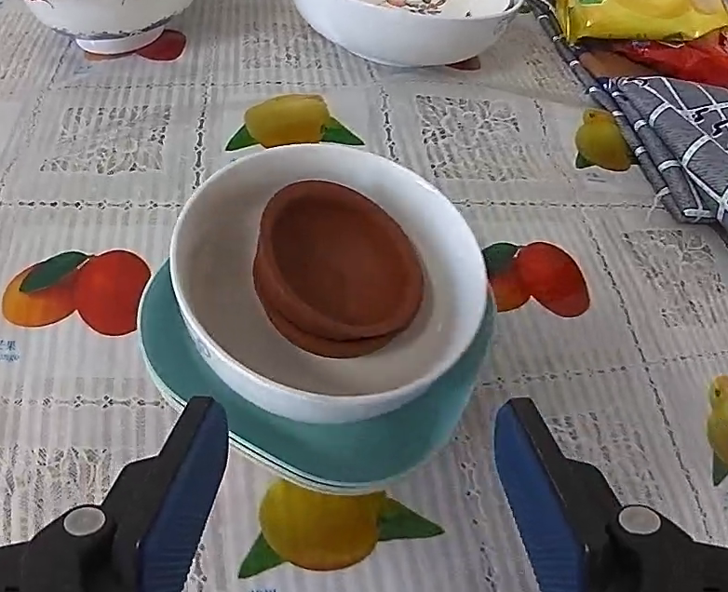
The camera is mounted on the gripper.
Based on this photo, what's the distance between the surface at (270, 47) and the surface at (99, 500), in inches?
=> 13.7 inches.
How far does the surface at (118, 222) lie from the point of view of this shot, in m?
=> 0.297 metres.
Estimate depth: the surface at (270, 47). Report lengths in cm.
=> 41.5 centimetres.
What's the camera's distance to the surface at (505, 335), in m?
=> 0.299 metres.
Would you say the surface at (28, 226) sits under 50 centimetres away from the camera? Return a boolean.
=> True
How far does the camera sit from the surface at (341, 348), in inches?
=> 8.5 inches.
